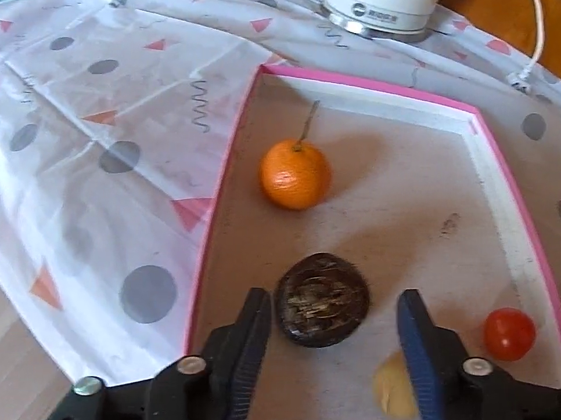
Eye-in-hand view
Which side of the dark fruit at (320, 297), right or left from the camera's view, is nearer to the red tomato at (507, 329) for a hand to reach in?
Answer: right
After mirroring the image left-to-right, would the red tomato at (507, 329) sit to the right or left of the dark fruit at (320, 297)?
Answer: left
